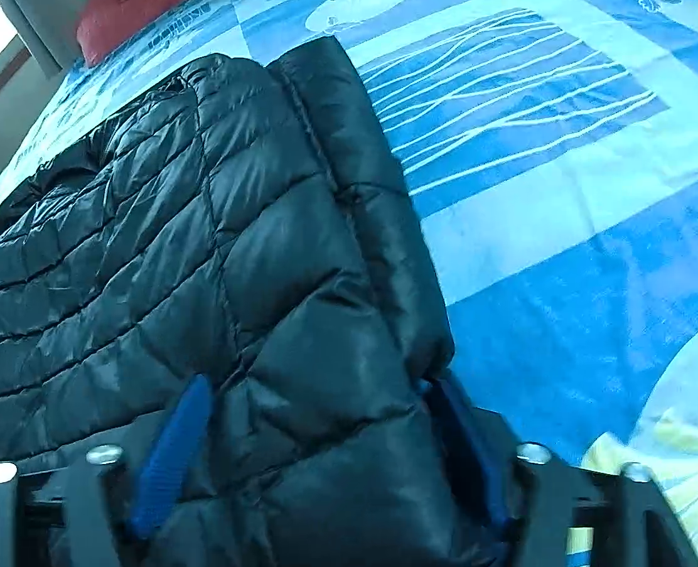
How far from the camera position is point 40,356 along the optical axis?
0.504ft

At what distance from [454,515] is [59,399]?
0.174 metres

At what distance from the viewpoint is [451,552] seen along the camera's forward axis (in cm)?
6.7

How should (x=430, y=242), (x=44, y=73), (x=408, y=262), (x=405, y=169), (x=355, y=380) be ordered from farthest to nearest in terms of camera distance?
(x=44, y=73) > (x=405, y=169) > (x=430, y=242) > (x=408, y=262) > (x=355, y=380)

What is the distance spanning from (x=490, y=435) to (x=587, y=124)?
0.144m

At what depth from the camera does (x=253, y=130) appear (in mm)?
151

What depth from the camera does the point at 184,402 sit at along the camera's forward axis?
9.3 centimetres

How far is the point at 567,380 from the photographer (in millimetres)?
101

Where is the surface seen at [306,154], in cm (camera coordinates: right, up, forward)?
(-1.5, 4.7, 13.7)

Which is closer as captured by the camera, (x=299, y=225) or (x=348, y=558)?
(x=348, y=558)

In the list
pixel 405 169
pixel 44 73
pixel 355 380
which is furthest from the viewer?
pixel 44 73

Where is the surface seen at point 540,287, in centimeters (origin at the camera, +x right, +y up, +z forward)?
(6.4, -0.2, 11.8)

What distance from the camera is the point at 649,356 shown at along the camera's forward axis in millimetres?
92

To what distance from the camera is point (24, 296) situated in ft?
0.558

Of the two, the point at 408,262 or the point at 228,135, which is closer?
the point at 408,262

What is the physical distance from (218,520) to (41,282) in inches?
7.01

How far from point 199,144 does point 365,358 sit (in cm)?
12.8

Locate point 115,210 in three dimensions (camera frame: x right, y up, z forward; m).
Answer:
(-0.124, 0.039, 0.177)

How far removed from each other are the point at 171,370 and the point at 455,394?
98mm

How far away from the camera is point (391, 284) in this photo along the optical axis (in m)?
0.114

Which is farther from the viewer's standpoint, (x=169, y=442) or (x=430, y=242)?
(x=430, y=242)

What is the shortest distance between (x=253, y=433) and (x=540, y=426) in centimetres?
8.3

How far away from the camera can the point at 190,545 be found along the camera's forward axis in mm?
85
